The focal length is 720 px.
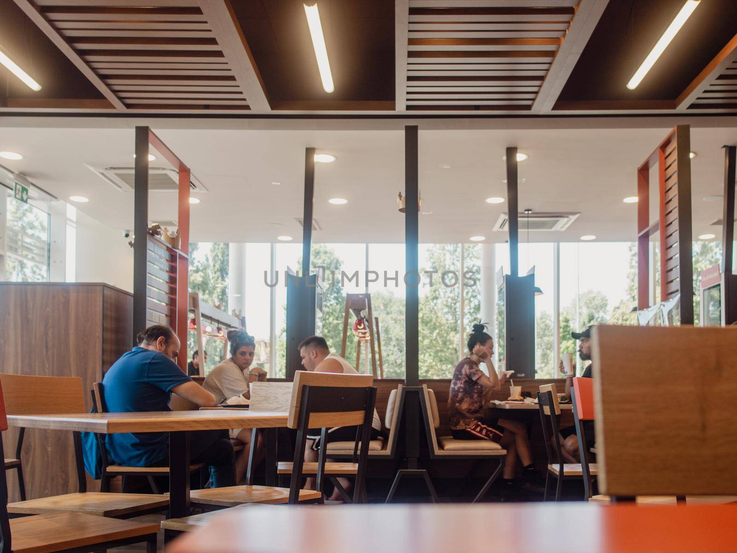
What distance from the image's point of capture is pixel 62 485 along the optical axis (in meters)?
4.96

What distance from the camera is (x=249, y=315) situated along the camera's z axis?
15.1 meters

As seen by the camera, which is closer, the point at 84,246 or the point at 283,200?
the point at 283,200

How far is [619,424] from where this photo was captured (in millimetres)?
876

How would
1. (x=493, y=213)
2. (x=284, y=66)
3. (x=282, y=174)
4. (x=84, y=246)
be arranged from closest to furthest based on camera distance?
(x=284, y=66)
(x=282, y=174)
(x=493, y=213)
(x=84, y=246)

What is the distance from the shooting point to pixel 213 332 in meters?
11.5

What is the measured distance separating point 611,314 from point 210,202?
8.35 meters

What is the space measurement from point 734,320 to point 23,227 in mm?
9003

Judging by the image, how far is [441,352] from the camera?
14.1 m

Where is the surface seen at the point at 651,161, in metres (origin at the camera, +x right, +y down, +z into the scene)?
(2.85, -1.16, 7.21)

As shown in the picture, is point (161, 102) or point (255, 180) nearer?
point (161, 102)

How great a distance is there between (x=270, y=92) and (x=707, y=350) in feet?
19.0

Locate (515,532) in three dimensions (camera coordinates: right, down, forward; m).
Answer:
(0.09, 0.16, 0.45)

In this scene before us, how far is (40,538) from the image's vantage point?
6.42 ft

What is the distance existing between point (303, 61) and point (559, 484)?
3899mm

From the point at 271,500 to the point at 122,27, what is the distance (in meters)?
3.46

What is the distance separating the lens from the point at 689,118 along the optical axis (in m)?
6.27

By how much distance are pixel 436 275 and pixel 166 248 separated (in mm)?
6157

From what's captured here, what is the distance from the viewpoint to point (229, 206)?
9320 millimetres

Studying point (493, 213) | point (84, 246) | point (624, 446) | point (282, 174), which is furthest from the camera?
point (84, 246)

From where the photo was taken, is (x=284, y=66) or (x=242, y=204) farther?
(x=242, y=204)

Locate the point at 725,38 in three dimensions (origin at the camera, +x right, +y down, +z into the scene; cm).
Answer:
(277, -184, 555)

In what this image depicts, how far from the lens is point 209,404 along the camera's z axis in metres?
3.22
